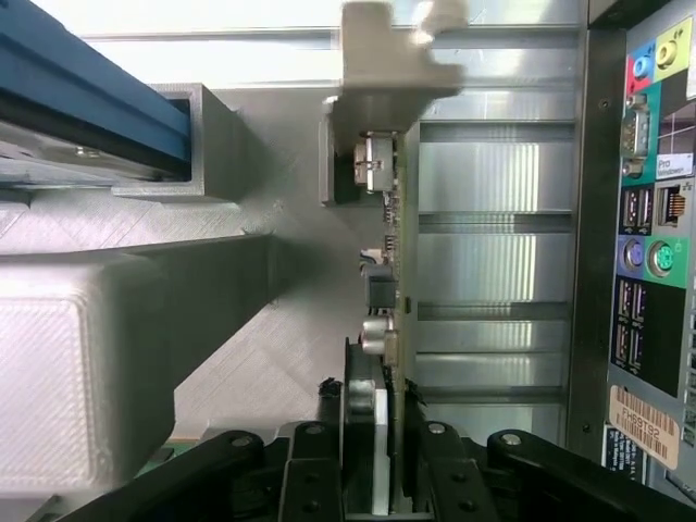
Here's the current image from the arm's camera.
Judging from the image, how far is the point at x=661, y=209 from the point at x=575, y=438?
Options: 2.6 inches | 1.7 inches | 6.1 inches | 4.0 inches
4.0 inches
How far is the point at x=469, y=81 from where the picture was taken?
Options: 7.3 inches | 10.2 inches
7.3 inches
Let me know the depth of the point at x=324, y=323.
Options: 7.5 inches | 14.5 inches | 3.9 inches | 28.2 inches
7.5 inches
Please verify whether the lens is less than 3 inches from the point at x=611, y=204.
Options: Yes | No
No
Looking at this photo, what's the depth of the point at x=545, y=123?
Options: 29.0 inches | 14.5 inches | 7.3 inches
7.3 inches
